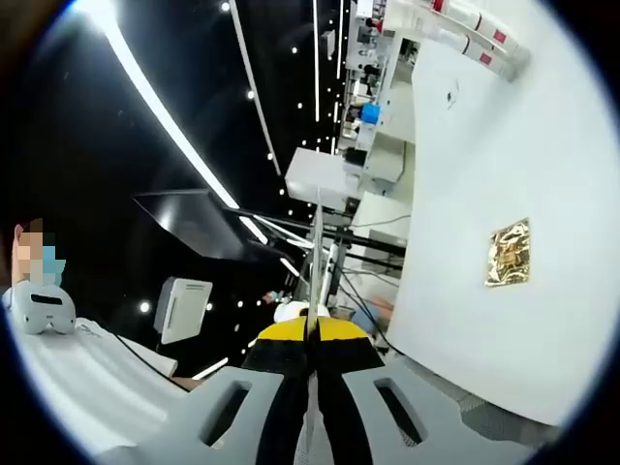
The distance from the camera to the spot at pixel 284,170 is 494.5cm.
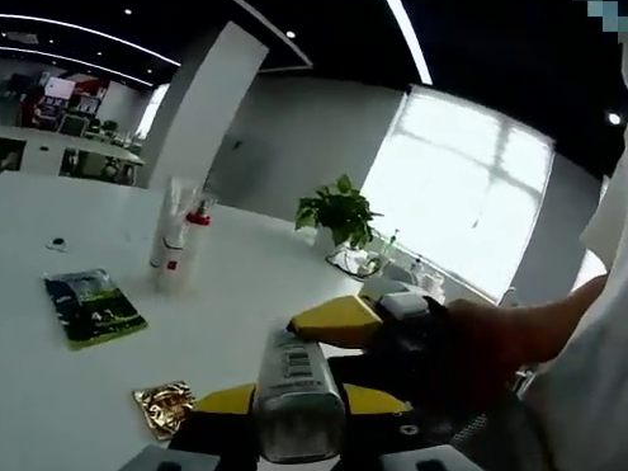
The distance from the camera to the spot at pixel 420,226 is 245.1cm.
